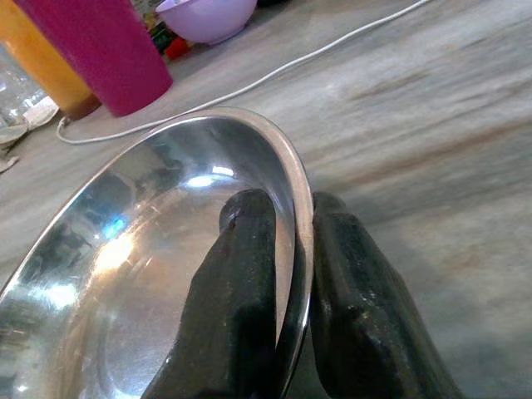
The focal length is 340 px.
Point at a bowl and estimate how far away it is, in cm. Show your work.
Pixel: (202, 21)
Opposite edges: (165, 22), (246, 22)
Size in pixels = 246 - 165 = 81 px
Real size ≈ 9.3 cm
Distance = focal length × real size / size in pixels = 340 × 9.3 / 81 = 39.0 cm
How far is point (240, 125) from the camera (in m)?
0.133
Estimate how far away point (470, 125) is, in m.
0.132
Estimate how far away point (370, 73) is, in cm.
19.8
